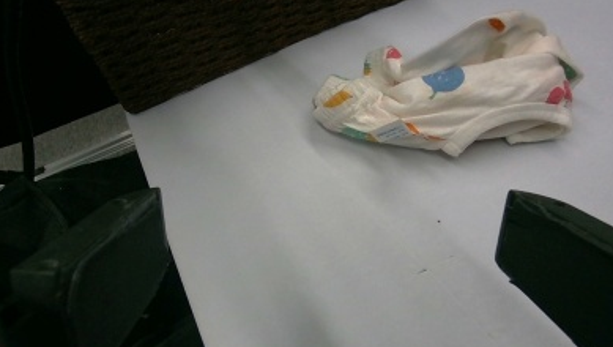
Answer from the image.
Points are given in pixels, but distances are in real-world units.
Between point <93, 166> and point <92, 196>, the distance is 0.038 meters.
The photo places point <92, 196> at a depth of 0.274 meters.
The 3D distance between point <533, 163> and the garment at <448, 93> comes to 0.074 meters.
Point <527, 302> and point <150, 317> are 0.195 meters apart.
